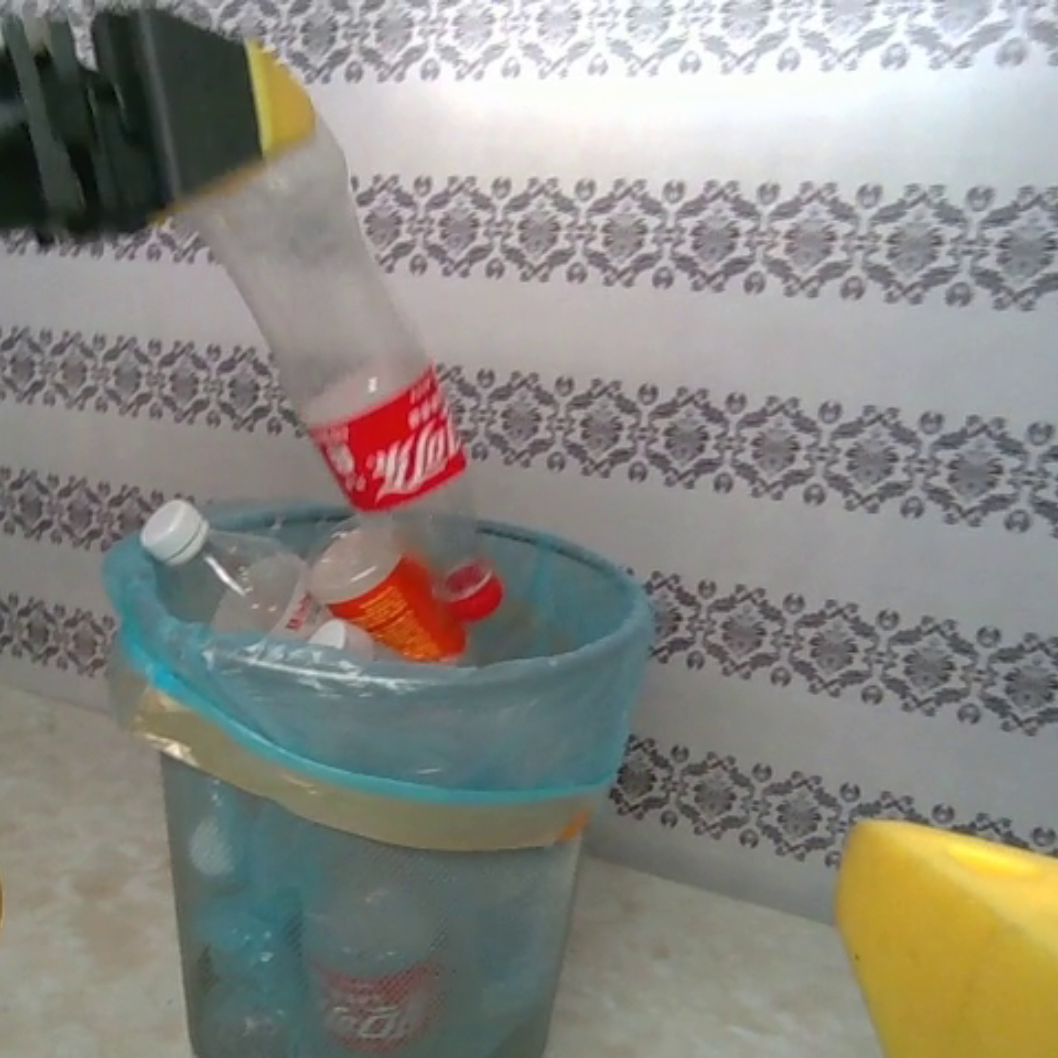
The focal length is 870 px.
Q1. How wide is the red label located at <391, 452> from the gripper's point of view? Measure in mm. Roughly is fine.
A1. Looks like 57 millimetres.

Q2. Depth estimate for the bottle located at <355, 369>, please. Measure in mm. Roughly is fine.
A2. About 359 millimetres from the camera.

